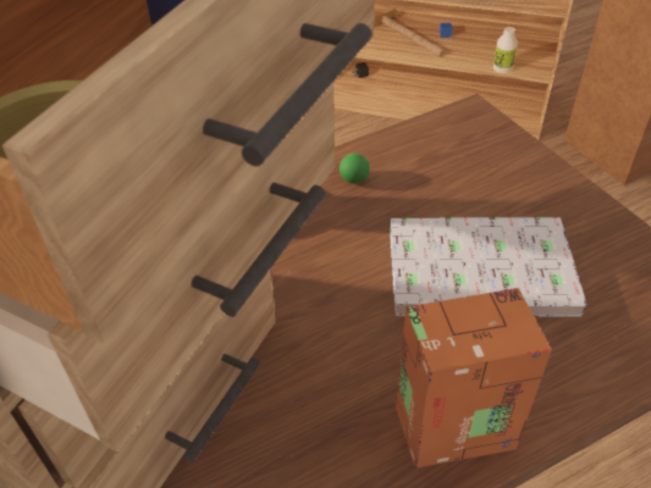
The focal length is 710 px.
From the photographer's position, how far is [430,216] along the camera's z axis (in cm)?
91.0

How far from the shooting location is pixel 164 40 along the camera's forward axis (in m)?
0.28

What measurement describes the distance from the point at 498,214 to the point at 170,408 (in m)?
0.50

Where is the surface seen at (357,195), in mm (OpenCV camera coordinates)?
(41, -63, 940)

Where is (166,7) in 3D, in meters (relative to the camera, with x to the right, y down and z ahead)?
(-0.101, -0.150, 0.447)

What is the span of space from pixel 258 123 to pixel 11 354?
0.615 ft

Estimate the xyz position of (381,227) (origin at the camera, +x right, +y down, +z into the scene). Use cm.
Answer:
(7.0, -2.1, 89.8)

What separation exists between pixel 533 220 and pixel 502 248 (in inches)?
2.50

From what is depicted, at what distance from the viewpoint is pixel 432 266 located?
0.83 m

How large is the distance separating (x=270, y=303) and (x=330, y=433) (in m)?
0.15

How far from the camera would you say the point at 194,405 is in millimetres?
658

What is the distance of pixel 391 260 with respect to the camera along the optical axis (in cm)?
85.9

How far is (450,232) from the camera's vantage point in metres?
0.86

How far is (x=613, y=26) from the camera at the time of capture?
1.91 meters

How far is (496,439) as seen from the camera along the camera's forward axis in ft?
2.18

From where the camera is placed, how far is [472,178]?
3.145ft
